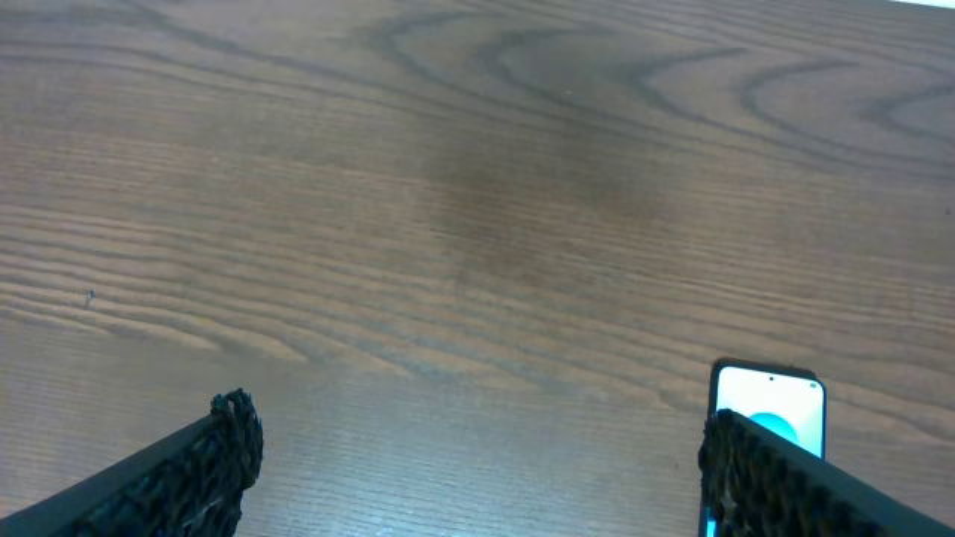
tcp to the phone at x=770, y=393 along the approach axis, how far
18.3 centimetres ahead.
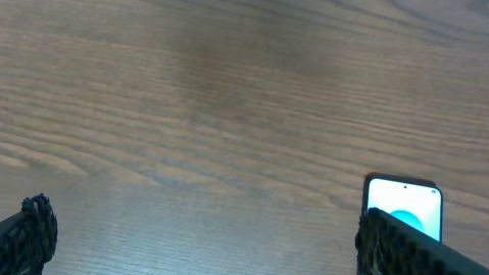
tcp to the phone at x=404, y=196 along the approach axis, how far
18.3 centimetres ahead.
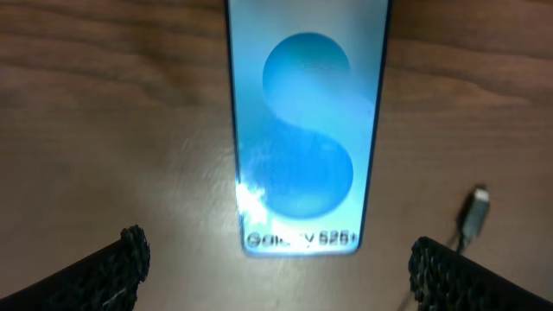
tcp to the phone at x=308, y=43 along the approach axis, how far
6.7 centimetres ahead.
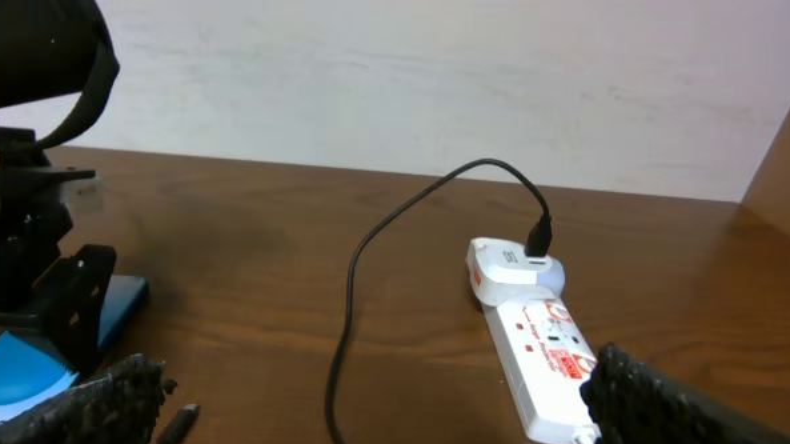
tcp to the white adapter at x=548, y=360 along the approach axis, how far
16.2 centimetres ahead.
